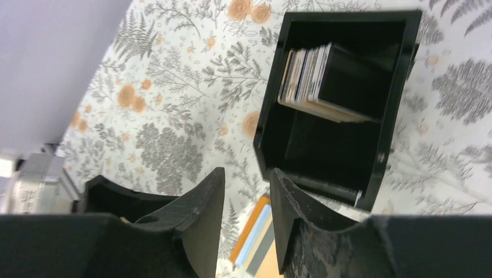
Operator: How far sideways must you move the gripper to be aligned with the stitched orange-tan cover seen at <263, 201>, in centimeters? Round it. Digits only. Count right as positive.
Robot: +2
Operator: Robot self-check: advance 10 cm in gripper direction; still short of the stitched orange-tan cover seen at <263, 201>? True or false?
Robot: false
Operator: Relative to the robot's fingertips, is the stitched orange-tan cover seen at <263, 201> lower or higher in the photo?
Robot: lower
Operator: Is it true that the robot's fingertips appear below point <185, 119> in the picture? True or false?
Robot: true
